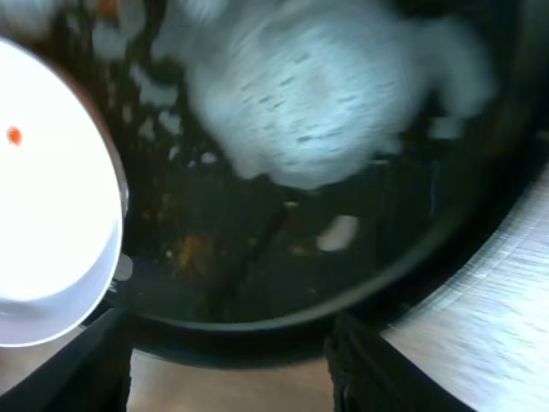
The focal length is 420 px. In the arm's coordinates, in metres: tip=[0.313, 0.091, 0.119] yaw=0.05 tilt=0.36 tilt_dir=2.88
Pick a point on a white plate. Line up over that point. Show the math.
White plate: pixel (0, 268)
Spot straight below the gripper: (314, 176)
Gap right in the image ≈ -0.205 m
Gap up in the image ≈ -0.086 m
Image right, in the arm's axes = (cos(yaw), sin(yaw)) = (cos(0.05), sin(0.05)) = (0.999, 0.050)
Image up, in the arm's axes = (-sin(yaw), cos(yaw)) = (-0.050, 0.999)
Move = gap right * image right + gap up * image up = -0.205 * (0.999, 0.050) + (-0.086) * (-0.050, 0.999) = (-0.200, -0.096) m
Target = tip + move = (0.313, 0.091) + (-0.200, -0.096) = (0.113, -0.005) m
Length of the move = sqrt((-0.200)^2 + (-0.096)^2) = 0.222 m
Lined up already (within 0.02 m)? 0.222 >= 0.02, so no
